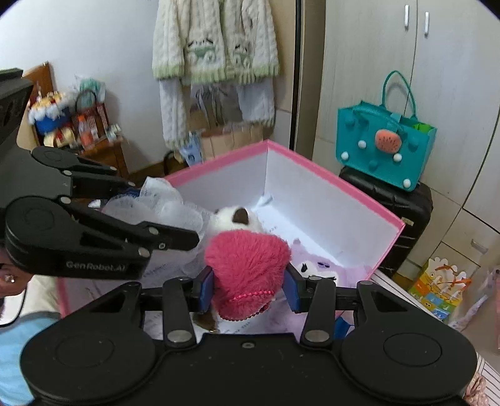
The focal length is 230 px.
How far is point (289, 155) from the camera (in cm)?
28.7
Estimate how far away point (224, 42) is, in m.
0.764
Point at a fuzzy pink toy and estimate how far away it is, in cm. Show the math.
Pixel: (249, 262)
Endpoints: (243, 230), (257, 313)
Size in the image = √((257 − 243)² + (313 − 230)²) = 84 px
True size ≈ 5.2 cm
Depth = focal length × true size ÷ size in the image = 230 × 5.2 ÷ 84 = 14.2 cm
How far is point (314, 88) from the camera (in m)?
0.972
